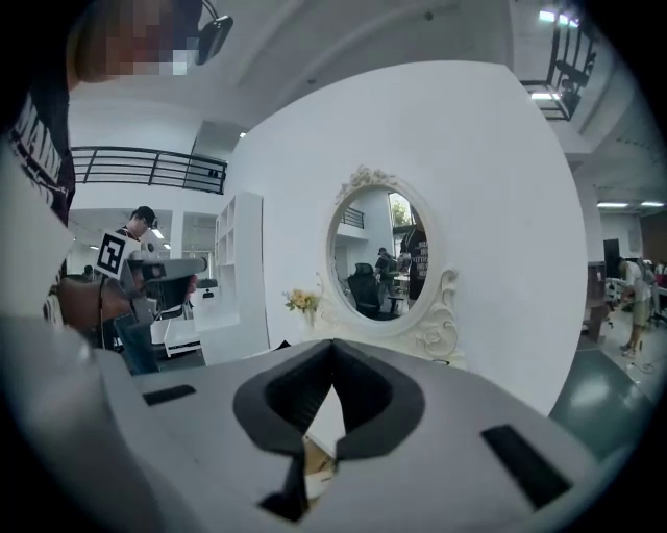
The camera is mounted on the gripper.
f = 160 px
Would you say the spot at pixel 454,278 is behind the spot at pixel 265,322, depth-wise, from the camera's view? no
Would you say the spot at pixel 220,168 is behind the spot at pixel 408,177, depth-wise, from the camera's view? yes
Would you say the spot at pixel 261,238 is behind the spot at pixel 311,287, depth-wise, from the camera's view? yes
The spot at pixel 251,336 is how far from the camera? about 1.23 m
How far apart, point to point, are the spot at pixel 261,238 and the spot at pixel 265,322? about 0.77 m
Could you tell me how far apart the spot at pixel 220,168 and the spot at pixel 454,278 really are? about 4.93 m
